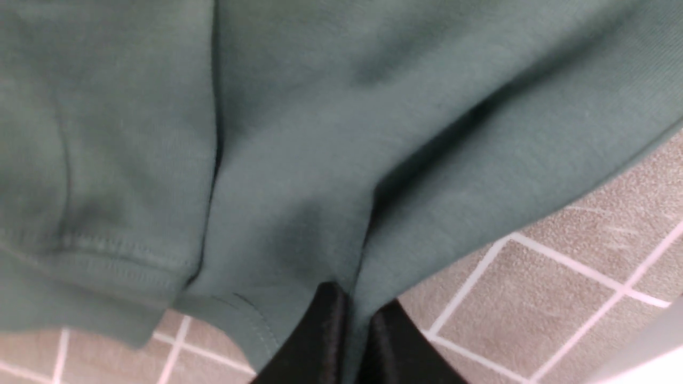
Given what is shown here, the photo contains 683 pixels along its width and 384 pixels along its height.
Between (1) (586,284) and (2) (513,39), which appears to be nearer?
(2) (513,39)

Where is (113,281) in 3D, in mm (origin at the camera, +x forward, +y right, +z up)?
(149, -71, -25)

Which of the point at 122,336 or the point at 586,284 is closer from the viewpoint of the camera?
the point at 586,284

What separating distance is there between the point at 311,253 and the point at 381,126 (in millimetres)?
43

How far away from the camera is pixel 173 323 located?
174 mm

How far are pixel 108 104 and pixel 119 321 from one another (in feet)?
0.274

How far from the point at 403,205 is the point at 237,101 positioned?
0.052 m

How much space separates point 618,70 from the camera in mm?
114

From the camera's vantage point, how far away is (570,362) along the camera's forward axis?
0.171 m

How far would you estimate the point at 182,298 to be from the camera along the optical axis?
0.533ft

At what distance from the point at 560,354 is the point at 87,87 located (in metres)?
0.171

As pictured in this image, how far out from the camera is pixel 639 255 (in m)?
0.148

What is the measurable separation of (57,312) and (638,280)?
0.643ft

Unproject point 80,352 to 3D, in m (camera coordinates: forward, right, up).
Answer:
(0.184, -0.100, -0.059)

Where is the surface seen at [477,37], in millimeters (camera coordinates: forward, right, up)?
(116, 32, 39)

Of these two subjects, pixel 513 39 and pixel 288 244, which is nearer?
pixel 513 39

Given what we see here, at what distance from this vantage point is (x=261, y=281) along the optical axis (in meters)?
0.151

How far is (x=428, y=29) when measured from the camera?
0.384ft

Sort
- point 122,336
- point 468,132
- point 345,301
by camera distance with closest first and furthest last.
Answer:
point 345,301, point 468,132, point 122,336

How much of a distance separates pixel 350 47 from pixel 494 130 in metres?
0.042

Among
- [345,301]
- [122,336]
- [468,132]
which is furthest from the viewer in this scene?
[122,336]

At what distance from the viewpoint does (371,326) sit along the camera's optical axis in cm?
9.5

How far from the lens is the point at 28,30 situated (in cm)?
12.3
